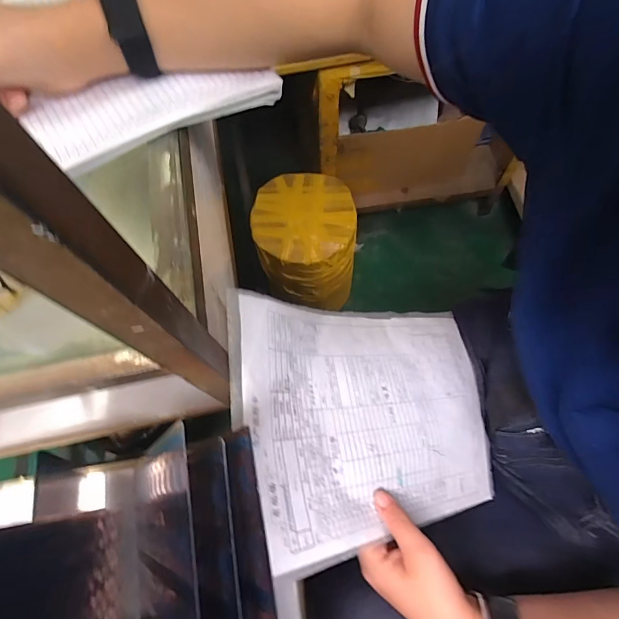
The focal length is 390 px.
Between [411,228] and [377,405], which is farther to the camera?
[411,228]

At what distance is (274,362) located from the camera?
1.108 ft

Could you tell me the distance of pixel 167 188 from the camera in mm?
279

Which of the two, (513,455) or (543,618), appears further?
(513,455)

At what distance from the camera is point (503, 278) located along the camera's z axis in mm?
1081

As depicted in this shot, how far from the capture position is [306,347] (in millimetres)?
374

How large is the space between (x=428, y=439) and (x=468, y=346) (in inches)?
5.46

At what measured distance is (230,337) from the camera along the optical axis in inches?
12.28

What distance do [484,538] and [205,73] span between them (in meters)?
0.501

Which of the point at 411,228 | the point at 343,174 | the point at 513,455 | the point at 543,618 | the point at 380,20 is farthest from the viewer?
the point at 411,228

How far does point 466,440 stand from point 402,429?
9.1cm

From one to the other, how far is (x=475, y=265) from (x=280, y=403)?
958 mm

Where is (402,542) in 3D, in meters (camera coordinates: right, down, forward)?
(0.077, 0.192, 0.319)

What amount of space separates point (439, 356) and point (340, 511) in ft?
0.696

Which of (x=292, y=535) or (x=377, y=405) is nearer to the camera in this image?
(x=292, y=535)

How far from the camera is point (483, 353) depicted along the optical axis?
18.61 inches

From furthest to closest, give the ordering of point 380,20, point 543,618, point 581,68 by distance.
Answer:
point 543,618 → point 380,20 → point 581,68

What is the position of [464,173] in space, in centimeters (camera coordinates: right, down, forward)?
(41.2, -36.2, 102.8)

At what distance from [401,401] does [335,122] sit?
1.983ft

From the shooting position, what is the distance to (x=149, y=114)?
29.2 cm

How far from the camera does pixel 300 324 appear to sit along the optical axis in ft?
1.242

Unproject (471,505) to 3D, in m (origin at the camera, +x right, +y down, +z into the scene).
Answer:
(0.170, 0.206, 0.407)

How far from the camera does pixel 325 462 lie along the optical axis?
1.107 ft
